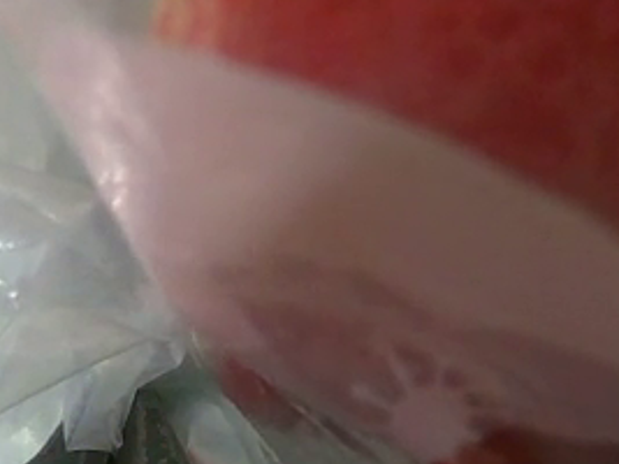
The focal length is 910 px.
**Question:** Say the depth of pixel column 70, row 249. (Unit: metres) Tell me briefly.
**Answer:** Roughly 0.138 metres.

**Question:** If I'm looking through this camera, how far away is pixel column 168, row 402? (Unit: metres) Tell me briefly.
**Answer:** 0.134 metres from the camera.

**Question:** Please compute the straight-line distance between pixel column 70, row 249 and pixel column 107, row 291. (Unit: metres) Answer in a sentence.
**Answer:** It's about 0.009 metres.

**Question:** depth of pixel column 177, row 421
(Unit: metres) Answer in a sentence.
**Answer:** It's roughly 0.139 metres from the lens.

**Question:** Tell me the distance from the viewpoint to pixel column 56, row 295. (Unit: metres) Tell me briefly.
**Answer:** Roughly 0.141 metres from the viewpoint.

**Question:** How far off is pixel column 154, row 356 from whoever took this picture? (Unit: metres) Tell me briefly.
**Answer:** Estimated at 0.137 metres.

